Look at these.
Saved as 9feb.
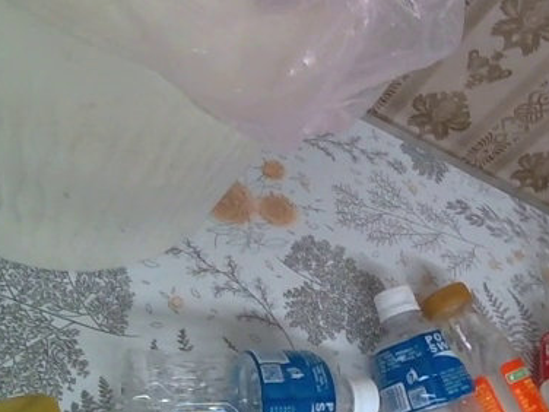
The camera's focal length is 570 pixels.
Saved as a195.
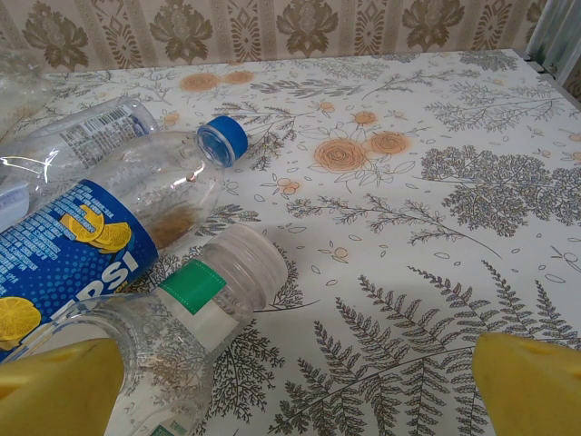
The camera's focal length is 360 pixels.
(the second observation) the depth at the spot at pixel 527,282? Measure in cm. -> 19.2
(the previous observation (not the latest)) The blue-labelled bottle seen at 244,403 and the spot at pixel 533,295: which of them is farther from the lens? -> spot at pixel 533,295
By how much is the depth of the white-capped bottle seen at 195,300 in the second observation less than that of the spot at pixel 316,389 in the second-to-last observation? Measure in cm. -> 18.9
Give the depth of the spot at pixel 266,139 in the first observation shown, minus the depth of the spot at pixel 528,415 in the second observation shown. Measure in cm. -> 17.7
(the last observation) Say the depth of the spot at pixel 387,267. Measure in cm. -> 20.3
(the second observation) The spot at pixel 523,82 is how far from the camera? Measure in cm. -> 33.8
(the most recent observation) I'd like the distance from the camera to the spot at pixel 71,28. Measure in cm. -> 38.8
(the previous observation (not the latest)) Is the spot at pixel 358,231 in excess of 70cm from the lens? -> nope
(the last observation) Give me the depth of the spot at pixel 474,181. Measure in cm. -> 24.8
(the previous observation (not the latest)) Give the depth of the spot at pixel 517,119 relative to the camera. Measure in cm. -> 56.2
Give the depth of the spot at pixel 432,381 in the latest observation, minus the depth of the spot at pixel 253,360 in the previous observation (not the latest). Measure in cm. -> -17.2
